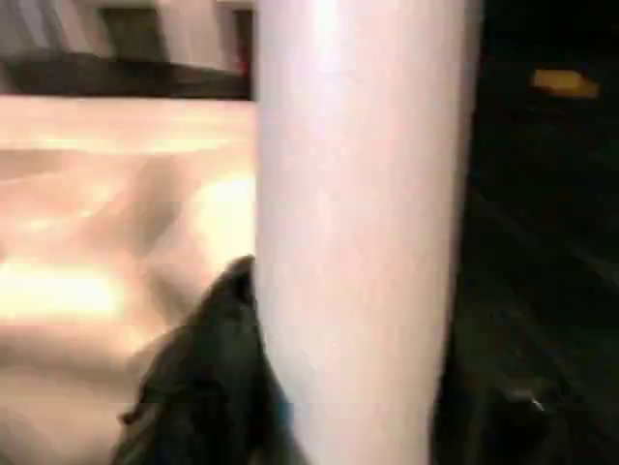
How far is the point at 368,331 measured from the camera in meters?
0.072

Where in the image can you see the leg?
(359, 194)

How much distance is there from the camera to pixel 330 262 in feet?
0.232

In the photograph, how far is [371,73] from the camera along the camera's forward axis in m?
0.063
